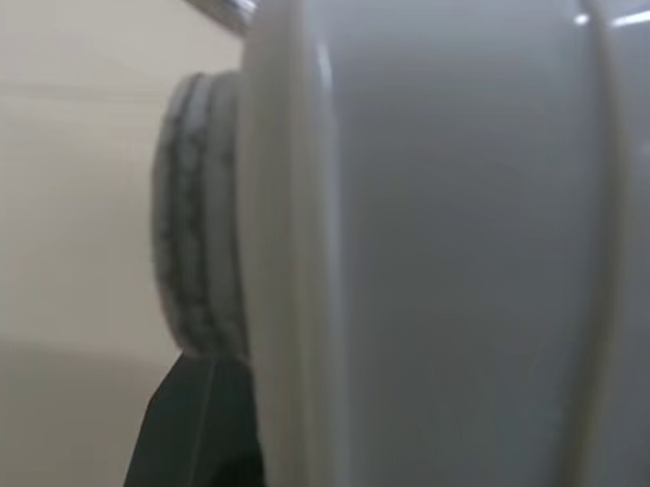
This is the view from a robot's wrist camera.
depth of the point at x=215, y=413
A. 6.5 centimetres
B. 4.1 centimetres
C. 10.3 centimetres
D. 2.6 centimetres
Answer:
A
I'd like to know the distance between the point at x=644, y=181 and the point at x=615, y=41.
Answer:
1.2 centimetres.
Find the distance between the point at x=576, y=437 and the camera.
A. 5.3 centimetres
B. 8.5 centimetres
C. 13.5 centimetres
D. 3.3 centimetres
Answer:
A
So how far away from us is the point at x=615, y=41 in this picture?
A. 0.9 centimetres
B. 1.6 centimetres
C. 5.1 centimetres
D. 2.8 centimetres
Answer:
C
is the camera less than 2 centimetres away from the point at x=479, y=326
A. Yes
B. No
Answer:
B
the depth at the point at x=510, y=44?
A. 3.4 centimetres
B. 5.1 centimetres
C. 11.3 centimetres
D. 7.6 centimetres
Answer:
B
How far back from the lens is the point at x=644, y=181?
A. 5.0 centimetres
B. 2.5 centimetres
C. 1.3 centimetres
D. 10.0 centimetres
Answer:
A
